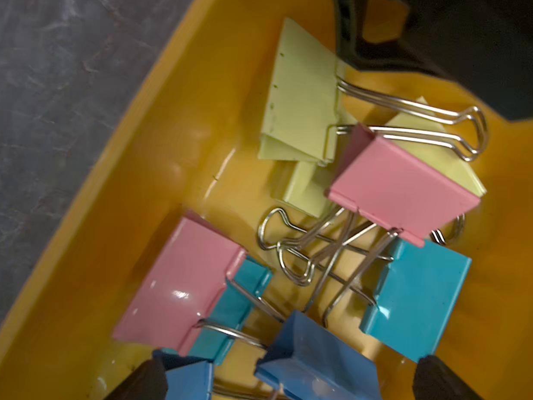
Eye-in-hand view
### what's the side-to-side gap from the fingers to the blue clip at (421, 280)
Around 2.4 inches right.

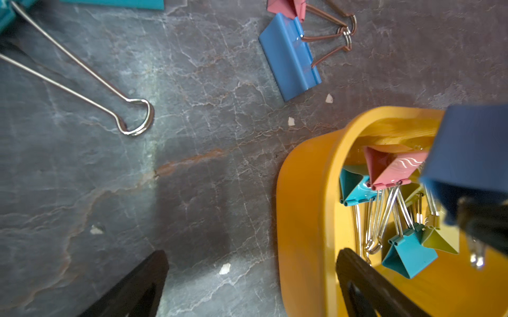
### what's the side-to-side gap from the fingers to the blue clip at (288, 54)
Around 1.0 inches right.

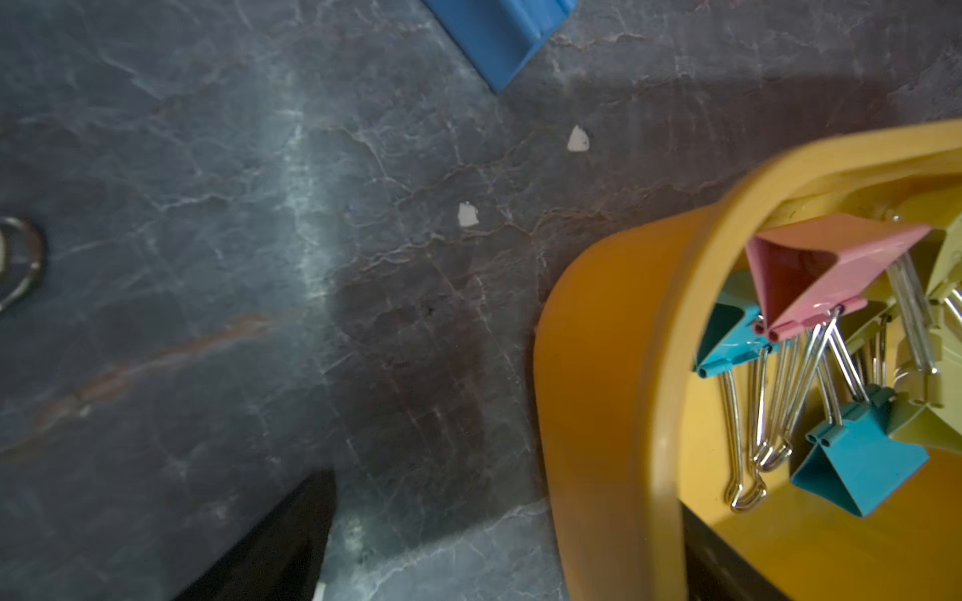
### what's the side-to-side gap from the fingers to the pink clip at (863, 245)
Around 4.2 inches right.

